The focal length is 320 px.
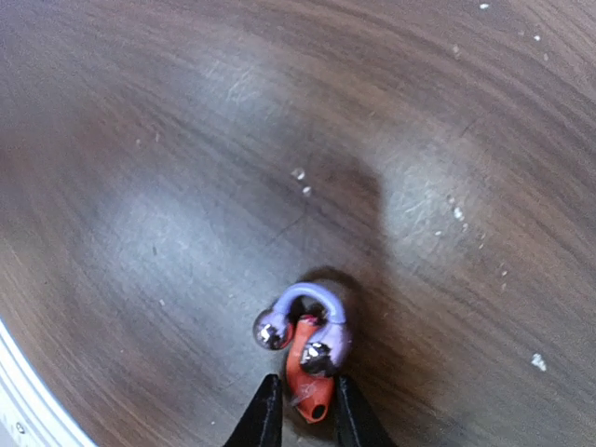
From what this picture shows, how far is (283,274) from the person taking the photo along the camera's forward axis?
97mm

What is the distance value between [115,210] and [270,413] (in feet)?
0.31

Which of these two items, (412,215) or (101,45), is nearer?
(412,215)

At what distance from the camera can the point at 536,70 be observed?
0.08m

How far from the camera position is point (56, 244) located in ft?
0.39

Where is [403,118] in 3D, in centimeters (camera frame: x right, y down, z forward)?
(3.0, -3.1, 8.8)

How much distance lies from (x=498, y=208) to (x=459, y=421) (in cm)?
7.4

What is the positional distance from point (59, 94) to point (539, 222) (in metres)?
0.21

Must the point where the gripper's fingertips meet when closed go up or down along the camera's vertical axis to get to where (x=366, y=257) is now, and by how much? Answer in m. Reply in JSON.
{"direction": "up", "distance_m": 0.044}

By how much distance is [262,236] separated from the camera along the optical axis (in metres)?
0.10

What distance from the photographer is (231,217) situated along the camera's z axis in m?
0.10

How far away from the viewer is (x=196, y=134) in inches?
4.02

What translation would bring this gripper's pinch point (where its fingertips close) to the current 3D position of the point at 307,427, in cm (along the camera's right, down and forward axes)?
(0.0, 1.9, 0.4)

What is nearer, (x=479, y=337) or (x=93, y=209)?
(x=479, y=337)

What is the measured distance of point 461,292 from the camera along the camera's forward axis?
8.6cm

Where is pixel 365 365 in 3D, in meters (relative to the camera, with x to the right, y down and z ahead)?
(0.020, 0.046, 0.092)

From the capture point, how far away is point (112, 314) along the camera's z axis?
113 mm

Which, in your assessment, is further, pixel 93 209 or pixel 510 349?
pixel 93 209

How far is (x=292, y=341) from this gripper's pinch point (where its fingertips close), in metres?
0.02

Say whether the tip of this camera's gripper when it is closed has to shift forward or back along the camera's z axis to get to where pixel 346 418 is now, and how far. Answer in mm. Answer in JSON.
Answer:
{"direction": "back", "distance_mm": 19}

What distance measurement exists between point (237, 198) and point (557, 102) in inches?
4.46

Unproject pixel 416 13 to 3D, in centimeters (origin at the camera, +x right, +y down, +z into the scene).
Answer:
(3.8, -7.0, 8.6)

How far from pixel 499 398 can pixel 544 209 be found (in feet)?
0.21

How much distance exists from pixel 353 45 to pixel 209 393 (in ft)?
0.43

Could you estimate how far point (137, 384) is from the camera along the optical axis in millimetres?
111
